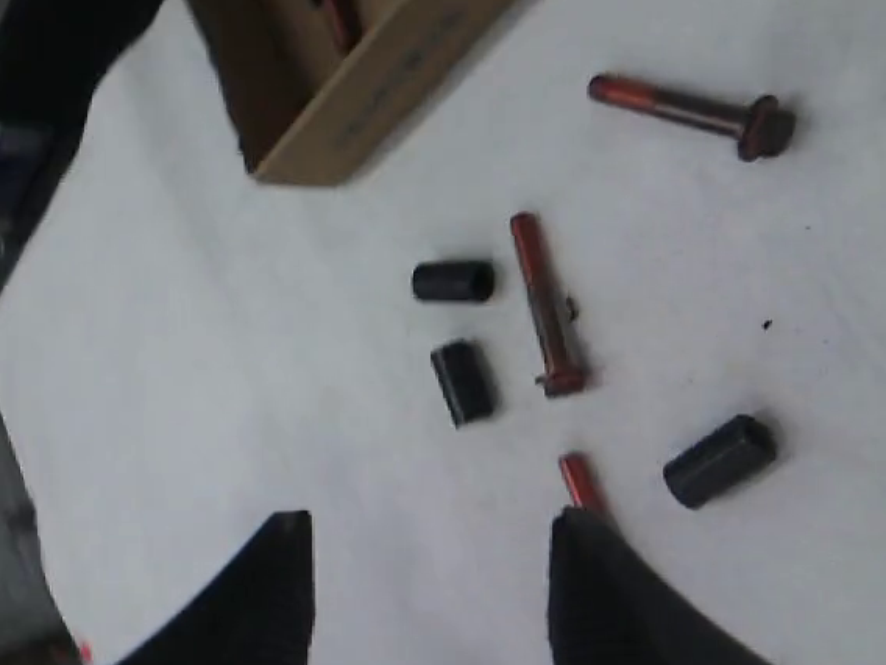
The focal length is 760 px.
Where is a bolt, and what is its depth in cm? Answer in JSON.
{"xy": [565, 376], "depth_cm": 30.2}
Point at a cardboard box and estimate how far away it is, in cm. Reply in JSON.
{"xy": [312, 111], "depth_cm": 30.8}
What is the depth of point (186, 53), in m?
0.469
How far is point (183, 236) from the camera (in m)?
0.503
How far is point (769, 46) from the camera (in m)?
0.250
